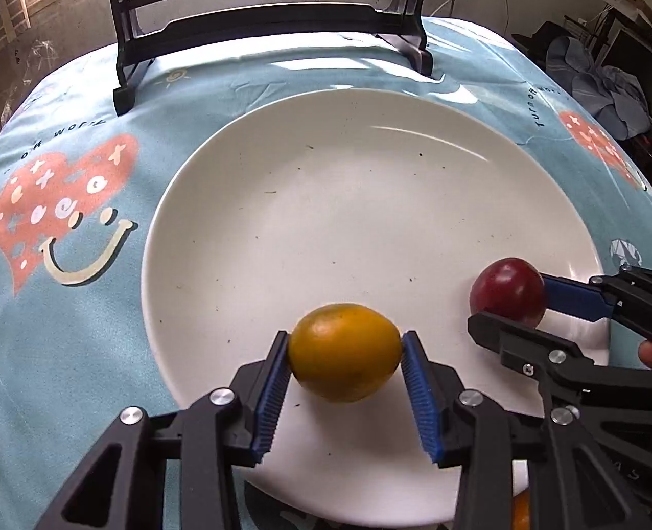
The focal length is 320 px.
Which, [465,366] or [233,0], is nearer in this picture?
[465,366]

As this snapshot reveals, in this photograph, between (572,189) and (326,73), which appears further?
(326,73)

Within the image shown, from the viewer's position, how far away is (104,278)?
14.9 cm

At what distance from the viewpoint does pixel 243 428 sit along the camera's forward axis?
0.235ft

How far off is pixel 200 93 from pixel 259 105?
2.48 inches

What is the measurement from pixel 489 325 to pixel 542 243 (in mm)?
98

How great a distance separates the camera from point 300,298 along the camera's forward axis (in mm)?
151

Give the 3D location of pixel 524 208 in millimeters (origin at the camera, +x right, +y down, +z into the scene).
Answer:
(139, -39, 186)

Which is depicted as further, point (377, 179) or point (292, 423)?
point (377, 179)

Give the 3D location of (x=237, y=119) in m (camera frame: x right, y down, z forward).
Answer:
(-0.055, -0.089, 0.174)

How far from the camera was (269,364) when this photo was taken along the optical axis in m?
0.098

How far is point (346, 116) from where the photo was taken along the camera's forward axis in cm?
20.5

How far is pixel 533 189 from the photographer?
0.600 ft

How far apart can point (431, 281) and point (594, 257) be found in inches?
4.47

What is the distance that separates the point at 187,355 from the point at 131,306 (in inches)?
2.36

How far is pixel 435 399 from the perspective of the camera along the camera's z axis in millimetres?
77

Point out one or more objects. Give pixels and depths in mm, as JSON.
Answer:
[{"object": "plum", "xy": [507, 291], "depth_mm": 121}, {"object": "large white plate", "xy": [345, 179], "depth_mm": 193}, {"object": "black wooden stand", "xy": [269, 21], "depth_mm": 271}]

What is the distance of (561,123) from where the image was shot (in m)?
0.271
